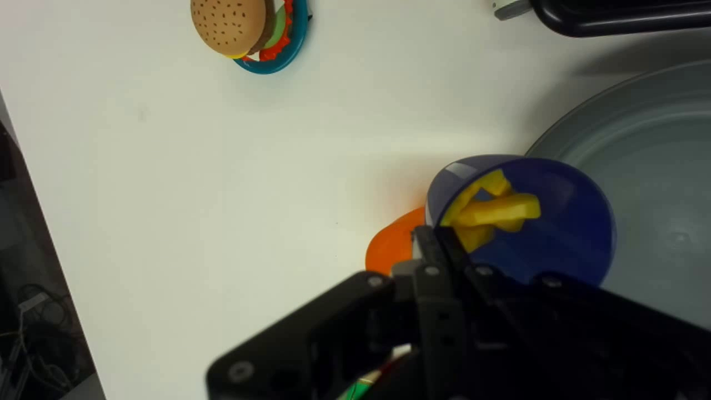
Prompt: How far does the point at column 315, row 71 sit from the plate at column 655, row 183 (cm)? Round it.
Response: 28 cm

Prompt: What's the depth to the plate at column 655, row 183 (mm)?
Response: 293 mm

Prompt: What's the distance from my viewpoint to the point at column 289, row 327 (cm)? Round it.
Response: 10 cm

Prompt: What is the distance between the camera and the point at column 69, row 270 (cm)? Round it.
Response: 63 cm

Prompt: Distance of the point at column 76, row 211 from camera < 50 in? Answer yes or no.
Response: yes

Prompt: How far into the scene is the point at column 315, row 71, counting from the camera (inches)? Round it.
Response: 15 in

